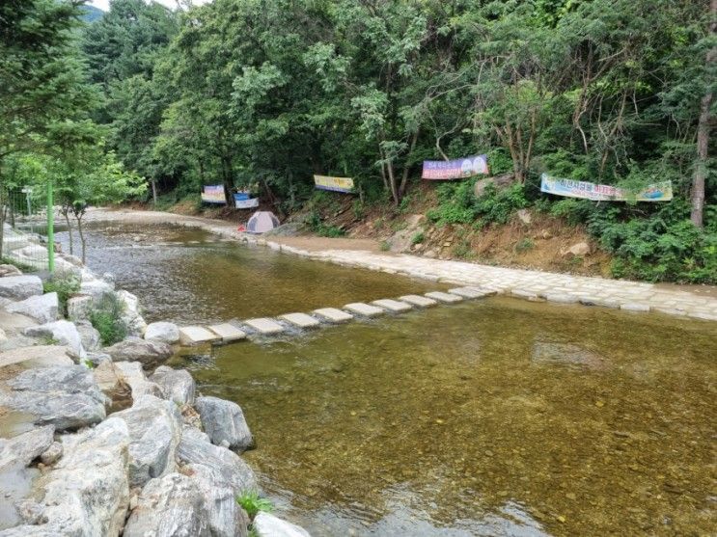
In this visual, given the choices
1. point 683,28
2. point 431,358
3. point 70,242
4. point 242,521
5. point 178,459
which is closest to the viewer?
point 242,521

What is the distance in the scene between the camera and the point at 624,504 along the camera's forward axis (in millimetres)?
3502

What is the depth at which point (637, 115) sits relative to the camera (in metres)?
11.0

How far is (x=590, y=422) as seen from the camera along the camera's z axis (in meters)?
4.71

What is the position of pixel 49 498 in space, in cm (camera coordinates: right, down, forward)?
(-147, 110, 232)

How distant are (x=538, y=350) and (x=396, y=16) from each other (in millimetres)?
12124

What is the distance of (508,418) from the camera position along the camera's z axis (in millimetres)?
4797

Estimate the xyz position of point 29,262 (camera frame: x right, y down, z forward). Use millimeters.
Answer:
(-5424, -95, 8016)

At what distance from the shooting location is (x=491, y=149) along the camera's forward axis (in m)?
14.2

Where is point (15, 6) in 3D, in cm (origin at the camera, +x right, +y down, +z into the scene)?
(-386, -296, 548)

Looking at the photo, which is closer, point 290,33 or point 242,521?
point 242,521

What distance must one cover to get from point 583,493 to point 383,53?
14.3 m

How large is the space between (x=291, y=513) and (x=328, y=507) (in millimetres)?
268

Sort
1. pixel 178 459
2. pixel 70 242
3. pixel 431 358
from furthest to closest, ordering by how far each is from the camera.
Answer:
1. pixel 70 242
2. pixel 431 358
3. pixel 178 459

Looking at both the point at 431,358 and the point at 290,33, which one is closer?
the point at 431,358

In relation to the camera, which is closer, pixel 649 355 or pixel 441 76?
pixel 649 355

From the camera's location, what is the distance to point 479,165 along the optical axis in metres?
14.4

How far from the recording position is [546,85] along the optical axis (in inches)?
477

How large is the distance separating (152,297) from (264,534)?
816 centimetres

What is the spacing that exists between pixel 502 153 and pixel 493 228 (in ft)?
8.17

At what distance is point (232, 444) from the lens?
168 inches

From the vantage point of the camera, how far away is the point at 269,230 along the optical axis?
65.9 ft

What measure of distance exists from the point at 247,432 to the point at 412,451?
58.9 inches
